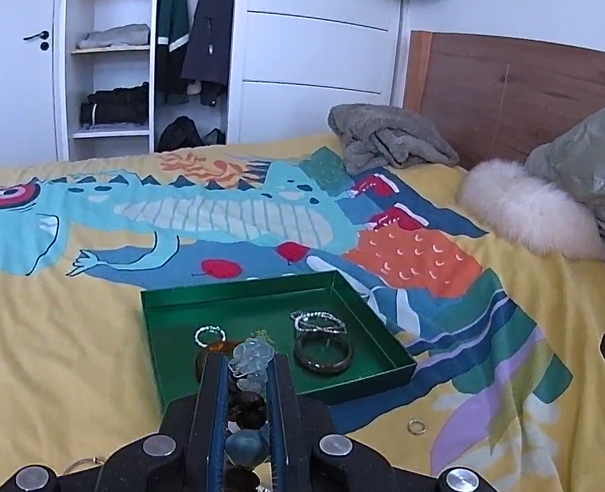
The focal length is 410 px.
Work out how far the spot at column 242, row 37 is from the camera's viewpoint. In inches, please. 59.9
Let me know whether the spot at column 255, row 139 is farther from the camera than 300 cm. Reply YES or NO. NO.
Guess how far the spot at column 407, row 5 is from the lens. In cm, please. 160.0
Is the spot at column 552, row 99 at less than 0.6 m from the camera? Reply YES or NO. NO.
